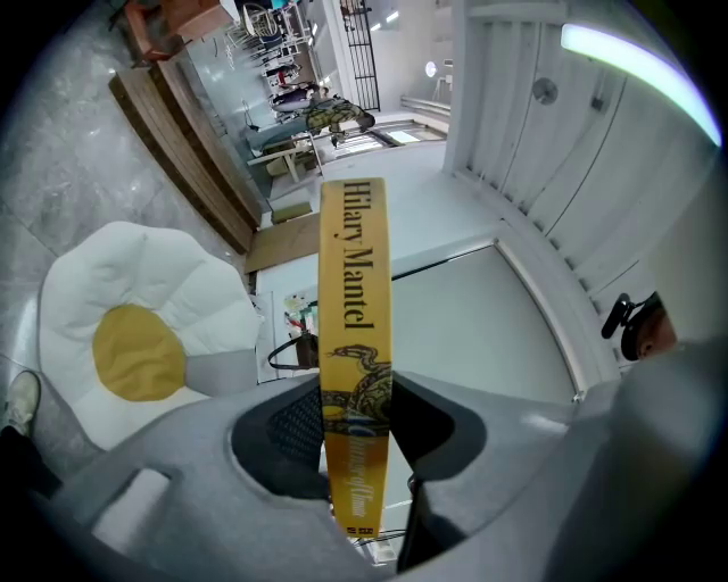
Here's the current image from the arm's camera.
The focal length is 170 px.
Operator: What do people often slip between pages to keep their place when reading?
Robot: A bookmark
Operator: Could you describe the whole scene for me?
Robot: A grey gripper with dark pads is holding a yellow book with its spine facing the camera. Around it are a white flower-shaped cushion with a yellow centre, some brown wooden furniture and a dark-handled bag. Farther back there are people and equipment in a bright room with a white ceiling and a lit strip light.
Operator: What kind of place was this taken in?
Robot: It is a bright indoor workspace with a grey tiled floor.
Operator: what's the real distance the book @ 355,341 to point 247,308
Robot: around 0.88 m
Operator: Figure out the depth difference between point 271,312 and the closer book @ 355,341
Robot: around 1.24 m
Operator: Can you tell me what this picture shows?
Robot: A gripper holds a yellow book by Hilary Mantel in a bright indoor workspace, seen through a wide, fisheye-like lens.
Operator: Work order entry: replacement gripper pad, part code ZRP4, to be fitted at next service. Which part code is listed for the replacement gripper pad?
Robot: ZRP4
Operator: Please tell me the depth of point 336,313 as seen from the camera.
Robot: around 0.09 m
